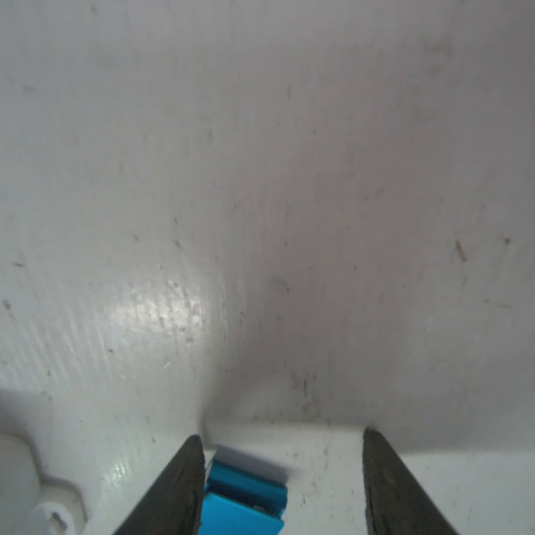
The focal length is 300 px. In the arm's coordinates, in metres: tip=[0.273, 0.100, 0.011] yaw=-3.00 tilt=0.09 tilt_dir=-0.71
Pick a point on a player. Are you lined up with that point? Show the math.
Player: pixel (240, 500)
Where the gripper would land: (260, 433)
Offset right in the image: about -0.005 m
Offset up in the image: about -0.016 m
Image right, in the arm's axes = (cos(yaw), sin(yaw)) = (cos(-3.00), sin(-3.00)) = (-0.990, -0.141)
Image up, in the arm's axes = (-sin(yaw), cos(yaw)) = (0.141, -0.990)
Move = offset right * image right + offset up * image up = -0.005 * (-0.990, -0.141) + (-0.016) * (0.141, -0.990) = (0.003, 0.017) m
New position = tip + move = (0.273, 0.100) + (0.003, 0.017) = (0.276, 0.117) m
Length of the move = sqrt(0.003^2 + 0.017^2) = 0.017 m
Lined up (within 0.02 m)? 0.017 < 0.02, so yes
